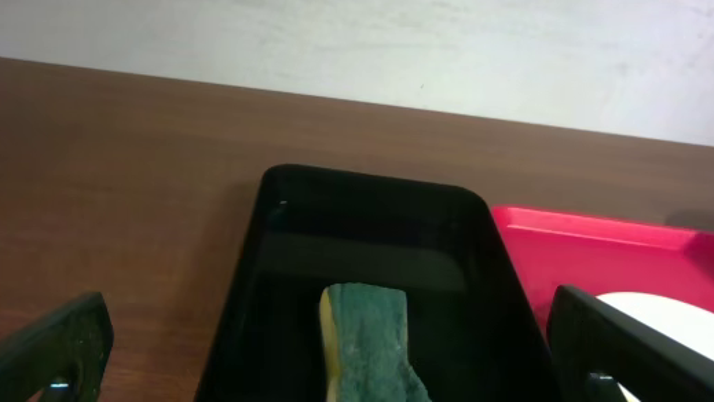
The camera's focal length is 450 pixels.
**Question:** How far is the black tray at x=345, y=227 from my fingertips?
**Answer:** Approximately 28.8 cm

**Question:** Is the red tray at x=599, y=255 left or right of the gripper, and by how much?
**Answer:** 23.9 cm right

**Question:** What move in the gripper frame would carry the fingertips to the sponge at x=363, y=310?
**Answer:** 1.9 cm right, 13.2 cm down, 13.1 cm forward

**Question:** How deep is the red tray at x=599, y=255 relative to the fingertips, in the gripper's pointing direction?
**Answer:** Approximately 24.8 cm

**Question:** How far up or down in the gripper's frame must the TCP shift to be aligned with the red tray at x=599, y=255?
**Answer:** 18.4 cm down

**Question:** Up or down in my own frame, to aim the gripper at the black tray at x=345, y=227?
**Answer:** Down

